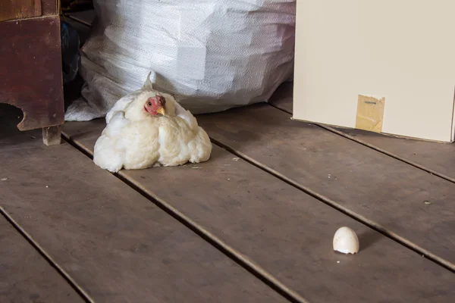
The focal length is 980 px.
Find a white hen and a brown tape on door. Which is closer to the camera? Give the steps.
White hen: at (149, 132), depth ≈ 190.8 cm
Brown tape on door: at (370, 114), depth ≈ 209.9 cm
Depths: 190.8 < 209.9
Closer to the camera: white hen
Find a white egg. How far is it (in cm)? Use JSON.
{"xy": [346, 241], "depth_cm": 167.1}
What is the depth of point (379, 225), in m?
1.77
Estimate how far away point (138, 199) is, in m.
1.84
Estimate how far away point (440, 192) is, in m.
1.89
